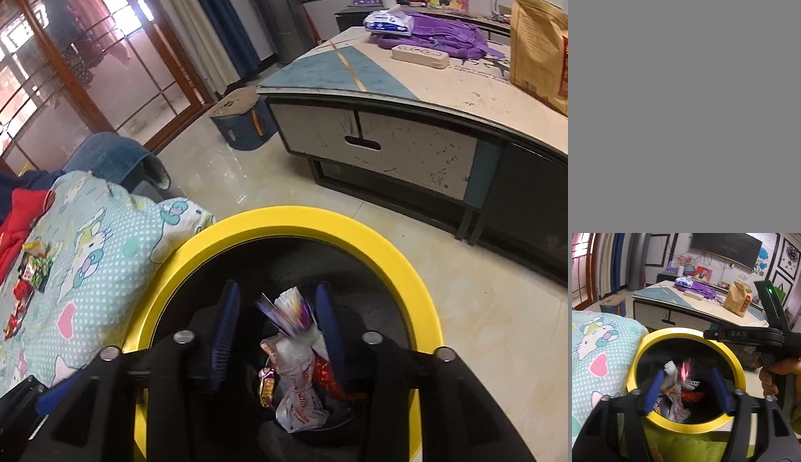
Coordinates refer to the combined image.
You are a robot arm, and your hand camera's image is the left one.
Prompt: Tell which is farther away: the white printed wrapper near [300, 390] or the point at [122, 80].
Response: The point at [122, 80].

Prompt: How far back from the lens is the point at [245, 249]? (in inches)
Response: 9.8 inches.

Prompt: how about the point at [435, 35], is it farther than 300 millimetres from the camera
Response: Yes.

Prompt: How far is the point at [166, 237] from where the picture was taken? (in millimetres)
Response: 220 millimetres.

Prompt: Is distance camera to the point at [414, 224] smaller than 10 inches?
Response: No.

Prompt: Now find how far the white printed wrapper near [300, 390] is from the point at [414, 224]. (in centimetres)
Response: 62.4 centimetres.

